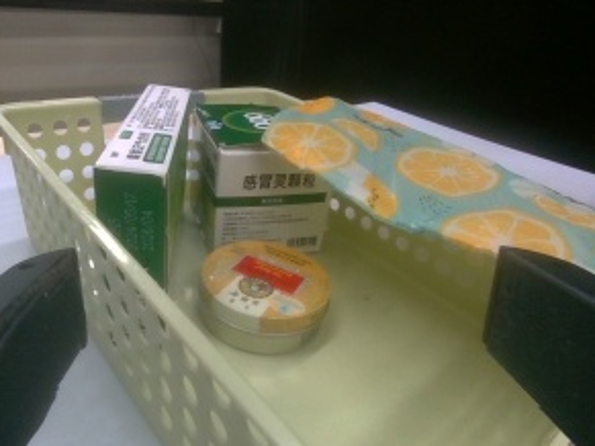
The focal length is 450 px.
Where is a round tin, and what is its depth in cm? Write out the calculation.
Location: (266, 289)
Edges: (203, 297), (328, 297)
Size in pixels = 328 - 203 = 125 px
Physical size ≈ 6.4 cm
Depth = focal length * physical size / size in pixels = 450 * 6.4 / 125 = 23.0 cm
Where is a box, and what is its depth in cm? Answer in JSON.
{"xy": [144, 160], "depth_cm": 17.8}
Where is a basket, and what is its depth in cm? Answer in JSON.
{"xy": [389, 404], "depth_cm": 20.5}
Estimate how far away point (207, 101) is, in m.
0.333
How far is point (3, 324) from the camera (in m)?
0.063
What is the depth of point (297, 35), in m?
1.412
